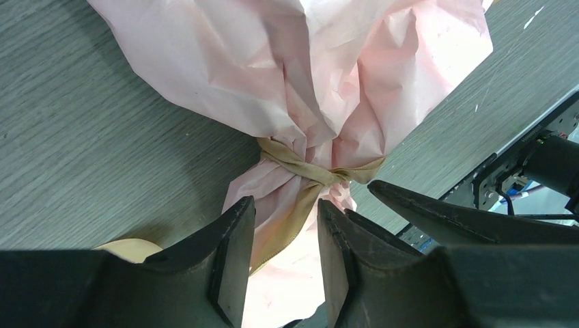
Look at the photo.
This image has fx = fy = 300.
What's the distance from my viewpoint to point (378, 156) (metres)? 0.153
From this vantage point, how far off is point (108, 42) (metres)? 0.131
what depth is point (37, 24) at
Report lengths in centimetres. 11.7
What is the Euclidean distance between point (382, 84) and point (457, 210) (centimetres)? 6.8
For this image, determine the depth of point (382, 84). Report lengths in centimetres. 14.4
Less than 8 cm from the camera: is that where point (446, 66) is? No
